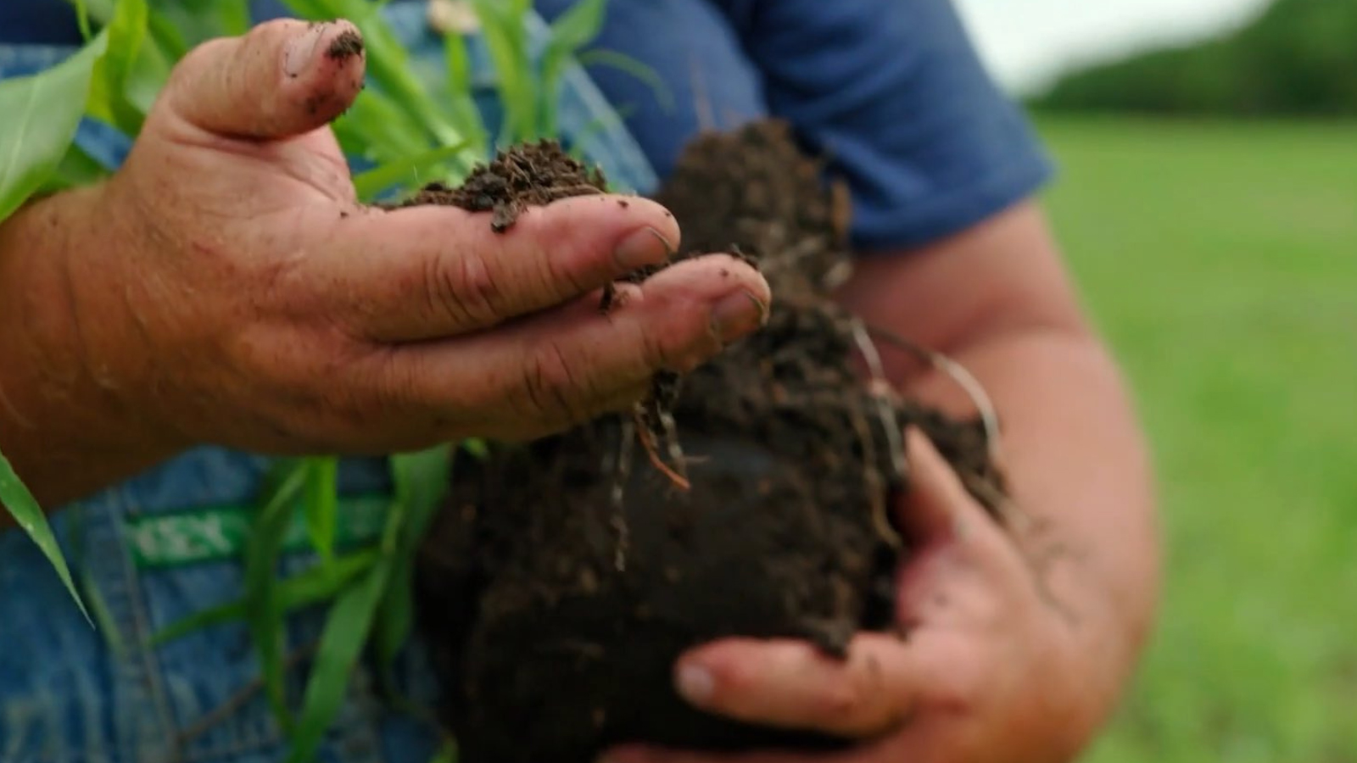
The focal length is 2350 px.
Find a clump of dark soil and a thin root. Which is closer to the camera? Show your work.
Clump of dark soil: at (516, 183), depth ≈ 55.0 cm
Thin root: at (619, 494), depth ≈ 67.5 cm
Depths: 55.0 < 67.5
Closer: clump of dark soil
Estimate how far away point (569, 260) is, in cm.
52.1
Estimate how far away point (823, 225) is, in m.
0.79
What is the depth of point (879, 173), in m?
0.87
